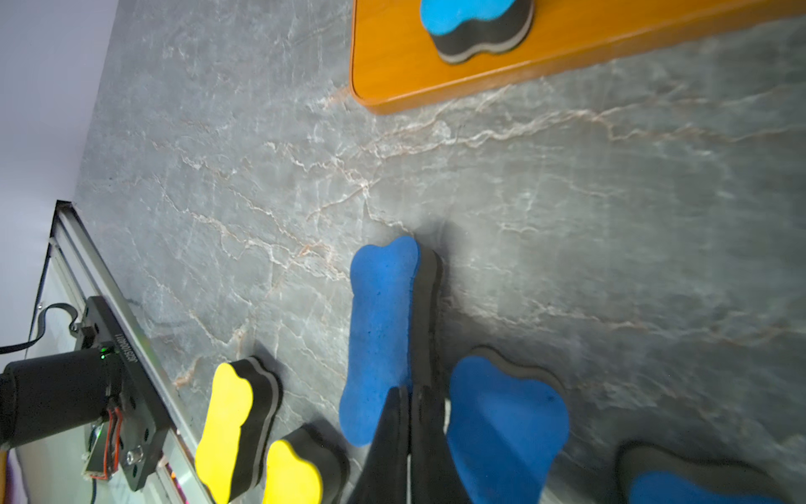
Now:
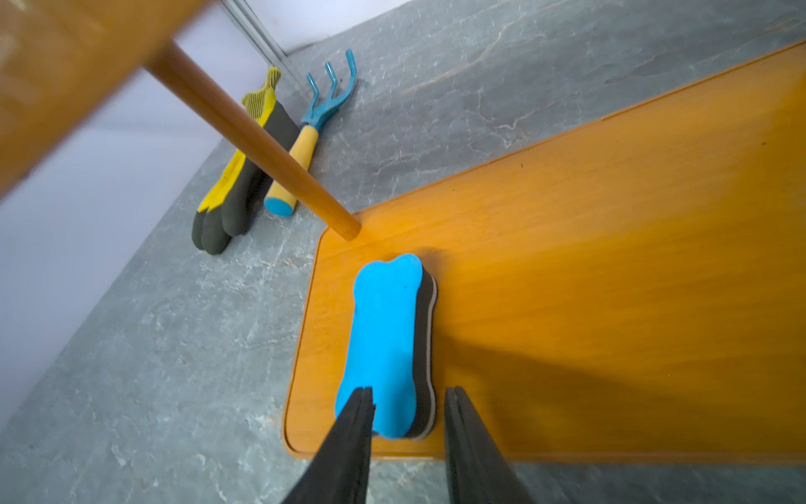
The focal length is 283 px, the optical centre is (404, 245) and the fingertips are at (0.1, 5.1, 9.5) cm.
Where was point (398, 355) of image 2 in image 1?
out of view
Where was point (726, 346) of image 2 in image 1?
out of view
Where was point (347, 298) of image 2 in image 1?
out of view
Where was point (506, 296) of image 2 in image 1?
out of view
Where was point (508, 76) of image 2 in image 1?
out of view
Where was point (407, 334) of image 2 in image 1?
out of view
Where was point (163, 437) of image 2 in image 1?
[228, 140]
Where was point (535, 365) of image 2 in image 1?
out of view
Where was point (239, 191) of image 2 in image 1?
out of view
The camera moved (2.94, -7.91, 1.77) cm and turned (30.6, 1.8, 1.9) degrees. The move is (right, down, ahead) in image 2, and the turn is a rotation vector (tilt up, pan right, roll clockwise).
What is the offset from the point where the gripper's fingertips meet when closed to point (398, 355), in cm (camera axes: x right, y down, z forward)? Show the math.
In image 1: out of view, so can't triangulate
Estimated depth ≈ 11.1 cm
Right of the camera ≈ -0.2 cm
Down from the camera ≈ 4.0 cm
From the fingertips = (right, down, depth) - fingertips = (-0.2, 4.0, 11.1) - (0.1, 5.1, 9.5) = (-0.3, -1.1, 1.6) cm
Between the fingers? no
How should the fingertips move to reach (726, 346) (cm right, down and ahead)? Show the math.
In image 1: out of view, so can't triangulate
Estimated depth ≈ 9.0 cm
Right of the camera ≈ 10.3 cm
Down from the camera ≈ 3.0 cm
From the fingertips = (right, down, depth) - fingertips = (10.3, 3.0, 9.0) - (0.1, 5.1, 9.5) = (10.2, -2.1, -0.5) cm
Between the fingers? no
